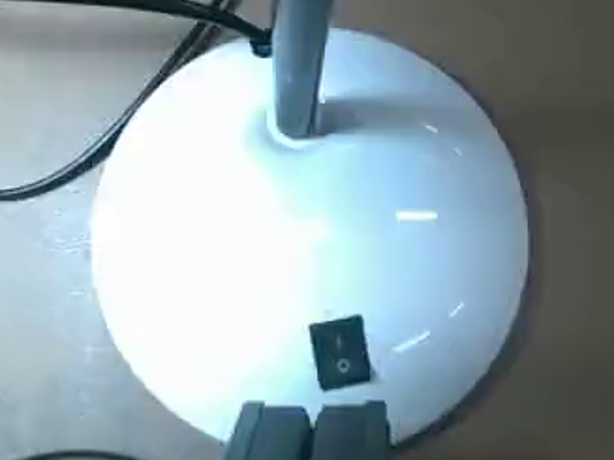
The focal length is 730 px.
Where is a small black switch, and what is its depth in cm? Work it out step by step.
Location: (340, 352)
Opposite edges: (335, 320), (345, 385)
Size in the image = √((345 - 335)² + (385 - 320)²) = 66 px
True size ≈ 1.9 cm
Distance from the camera = focal length · true size / size in the image = 730 · 1.9 / 66 = 21.0 cm
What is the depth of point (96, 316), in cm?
23.2
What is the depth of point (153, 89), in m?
0.24
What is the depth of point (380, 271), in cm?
22.6
